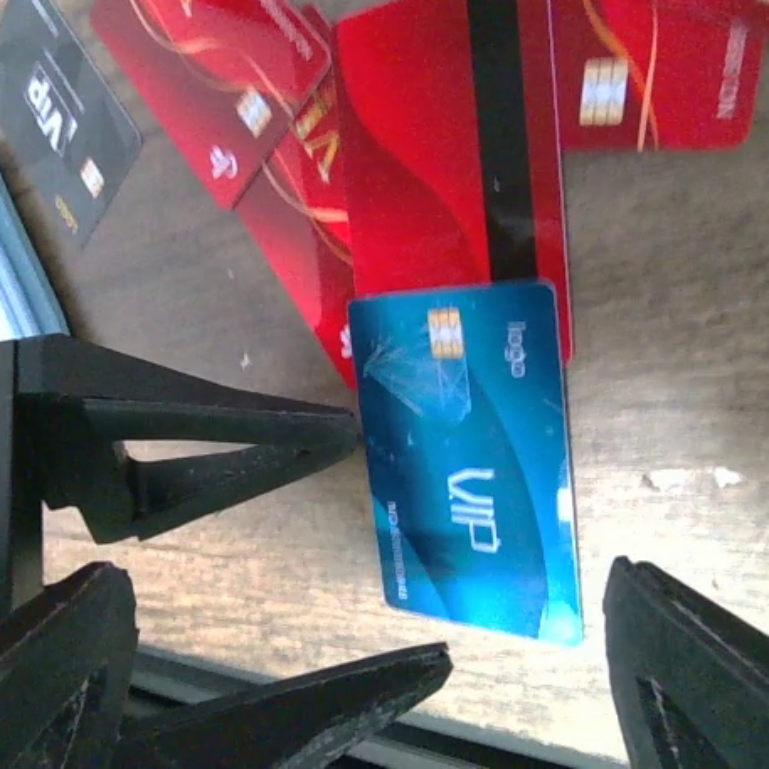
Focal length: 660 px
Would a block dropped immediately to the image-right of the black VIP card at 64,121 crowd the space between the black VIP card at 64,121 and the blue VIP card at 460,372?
yes
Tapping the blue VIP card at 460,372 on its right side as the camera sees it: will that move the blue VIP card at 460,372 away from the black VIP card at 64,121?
no
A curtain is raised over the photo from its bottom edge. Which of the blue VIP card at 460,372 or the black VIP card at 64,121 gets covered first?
the blue VIP card
